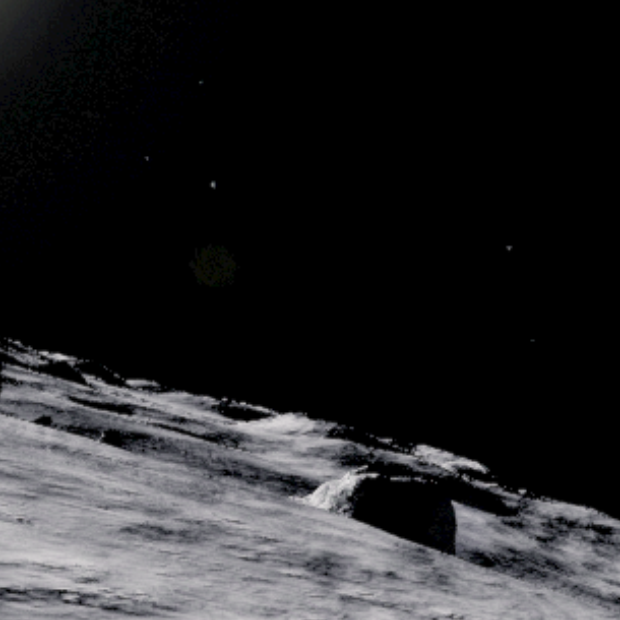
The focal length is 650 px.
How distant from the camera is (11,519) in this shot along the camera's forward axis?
20.7 m

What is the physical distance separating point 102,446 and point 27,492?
84.7 ft

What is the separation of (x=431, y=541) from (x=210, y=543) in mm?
32909

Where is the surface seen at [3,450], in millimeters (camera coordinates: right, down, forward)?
(-16788, 8082, 35175)

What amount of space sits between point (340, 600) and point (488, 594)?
1380 cm

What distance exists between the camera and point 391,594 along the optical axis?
26008mm

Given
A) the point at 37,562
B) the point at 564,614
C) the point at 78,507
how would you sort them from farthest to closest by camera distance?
the point at 564,614, the point at 78,507, the point at 37,562

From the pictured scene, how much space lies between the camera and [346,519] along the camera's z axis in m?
50.3

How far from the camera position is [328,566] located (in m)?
28.6

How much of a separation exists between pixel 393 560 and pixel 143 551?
1845cm

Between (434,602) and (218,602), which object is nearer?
(218,602)

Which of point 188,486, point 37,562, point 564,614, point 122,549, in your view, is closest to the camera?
point 37,562

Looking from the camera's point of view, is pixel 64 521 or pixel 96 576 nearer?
pixel 96 576

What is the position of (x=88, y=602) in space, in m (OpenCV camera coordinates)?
(-5.12, 6.91, 14.41)

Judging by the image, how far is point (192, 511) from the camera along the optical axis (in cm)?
3308

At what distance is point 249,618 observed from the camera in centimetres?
1671

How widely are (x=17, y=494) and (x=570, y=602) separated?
105 ft

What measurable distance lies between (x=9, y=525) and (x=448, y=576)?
79.7ft

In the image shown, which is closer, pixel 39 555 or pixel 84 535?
pixel 39 555

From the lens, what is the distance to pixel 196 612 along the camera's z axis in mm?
15934

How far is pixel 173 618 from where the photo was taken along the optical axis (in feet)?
49.0

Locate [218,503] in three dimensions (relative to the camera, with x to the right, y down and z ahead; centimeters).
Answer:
(-554, 1215, 3847)

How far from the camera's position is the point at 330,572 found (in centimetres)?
2731
